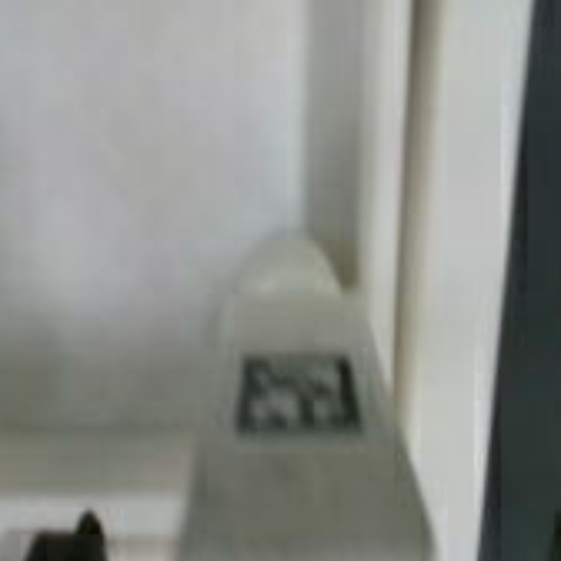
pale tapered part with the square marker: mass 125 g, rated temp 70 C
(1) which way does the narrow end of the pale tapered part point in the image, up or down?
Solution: up
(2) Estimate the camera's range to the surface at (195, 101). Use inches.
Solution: 5.9 inches
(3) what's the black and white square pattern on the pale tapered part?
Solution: a fiducial-style marker
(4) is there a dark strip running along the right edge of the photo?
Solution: Yes, there's a dark strip down the right edge.
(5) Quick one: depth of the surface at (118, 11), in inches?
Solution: 5.7 inches
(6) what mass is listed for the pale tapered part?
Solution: 125 g
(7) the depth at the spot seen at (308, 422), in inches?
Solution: 3.4 inches
